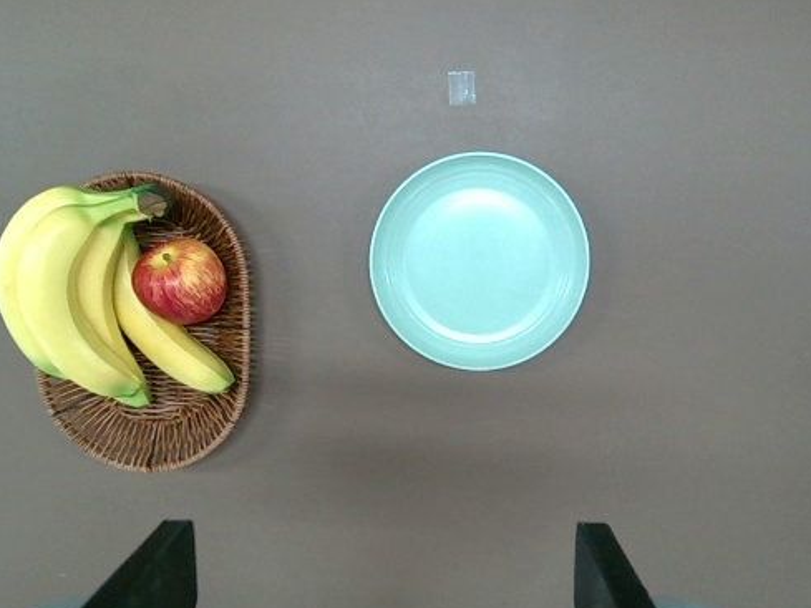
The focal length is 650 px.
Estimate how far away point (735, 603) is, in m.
0.628
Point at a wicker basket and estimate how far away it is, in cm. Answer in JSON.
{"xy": [141, 436], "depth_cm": 62.5}
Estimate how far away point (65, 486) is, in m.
0.646
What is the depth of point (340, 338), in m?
0.618
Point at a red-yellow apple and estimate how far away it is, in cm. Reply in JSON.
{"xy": [179, 282], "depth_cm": 54.9}
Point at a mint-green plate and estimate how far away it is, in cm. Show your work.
Pixel: (480, 260)
Edges: (369, 261), (591, 261)
Span in the image = 591 − 369 = 222 px
True span ≈ 20.0 cm
Distance from the camera = focal length × true span / span in the image = 650 × 20.0 / 222 = 58.6 cm
